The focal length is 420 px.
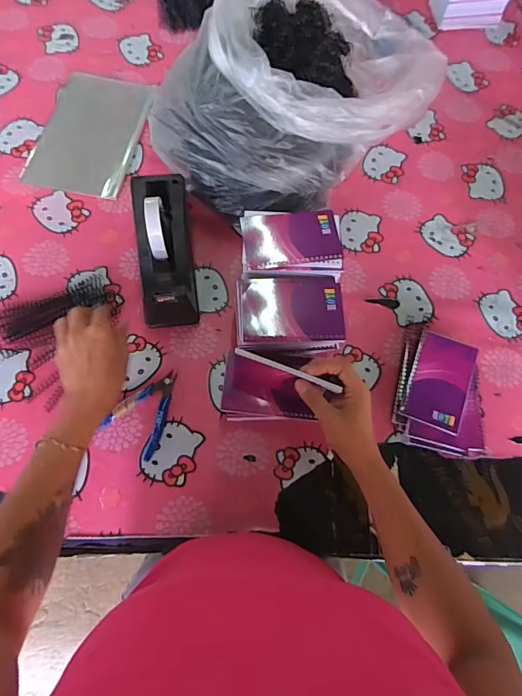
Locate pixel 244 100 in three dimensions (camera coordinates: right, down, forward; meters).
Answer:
(-0.021, -0.329, 0.558)

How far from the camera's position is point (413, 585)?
0.44 m

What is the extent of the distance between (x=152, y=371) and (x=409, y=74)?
58.8 cm

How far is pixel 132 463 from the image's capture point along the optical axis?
0.57m

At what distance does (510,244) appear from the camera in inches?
28.56

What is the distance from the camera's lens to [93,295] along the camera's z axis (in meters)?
0.64

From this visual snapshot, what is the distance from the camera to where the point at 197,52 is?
597mm

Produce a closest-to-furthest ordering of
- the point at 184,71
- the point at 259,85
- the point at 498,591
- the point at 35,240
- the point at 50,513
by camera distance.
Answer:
the point at 50,513
the point at 259,85
the point at 184,71
the point at 35,240
the point at 498,591

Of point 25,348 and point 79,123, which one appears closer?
point 25,348

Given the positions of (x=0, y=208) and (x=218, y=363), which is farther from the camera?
(x=0, y=208)

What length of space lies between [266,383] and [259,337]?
2.66 inches

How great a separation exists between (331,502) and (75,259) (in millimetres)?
531

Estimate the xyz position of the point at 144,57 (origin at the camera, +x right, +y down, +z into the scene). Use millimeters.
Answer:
(-228, -569, 820)

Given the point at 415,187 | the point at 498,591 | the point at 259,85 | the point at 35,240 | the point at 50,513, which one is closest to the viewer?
the point at 50,513

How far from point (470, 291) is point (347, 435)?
0.37 metres

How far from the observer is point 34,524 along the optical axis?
402mm

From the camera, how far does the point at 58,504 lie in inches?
16.81

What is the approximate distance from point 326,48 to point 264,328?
421 mm

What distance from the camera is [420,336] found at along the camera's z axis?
2.090 feet

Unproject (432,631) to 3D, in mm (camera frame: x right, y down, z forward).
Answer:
(171, 282, 417)

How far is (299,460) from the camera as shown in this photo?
1.909ft

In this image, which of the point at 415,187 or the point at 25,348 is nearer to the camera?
the point at 25,348

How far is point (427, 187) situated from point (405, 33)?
9.36 inches
